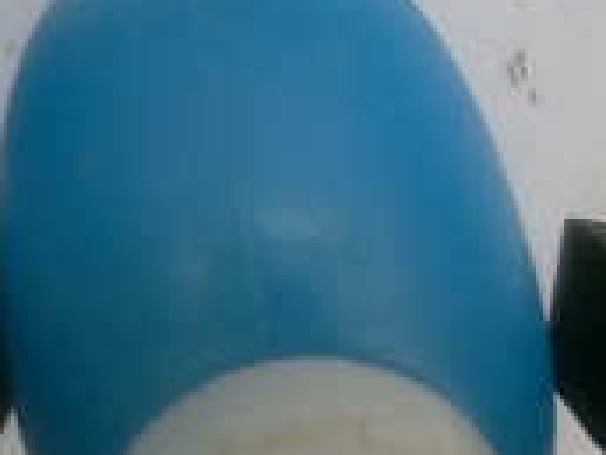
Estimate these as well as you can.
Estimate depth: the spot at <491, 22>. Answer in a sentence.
The spot at <491, 22> is at a depth of 22.6 cm.
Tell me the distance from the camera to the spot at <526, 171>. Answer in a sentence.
The camera sees the spot at <526, 171> at a depth of 24.0 cm.
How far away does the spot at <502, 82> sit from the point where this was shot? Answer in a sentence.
The spot at <502, 82> appears at a camera distance of 23.1 cm.
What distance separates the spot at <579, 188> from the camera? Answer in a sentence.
The z-distance from the camera to the spot at <579, 188> is 24.3 cm.
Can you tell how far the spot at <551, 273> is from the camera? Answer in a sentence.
The distance from the camera to the spot at <551, 273> comes out to 25.0 cm.
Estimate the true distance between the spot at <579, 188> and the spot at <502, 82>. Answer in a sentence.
Going straight from the spot at <579, 188> to the spot at <502, 82> covers 4.2 cm.
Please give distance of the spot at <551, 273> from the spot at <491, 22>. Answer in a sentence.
From the spot at <551, 273> to the spot at <491, 22> it is 8.0 cm.
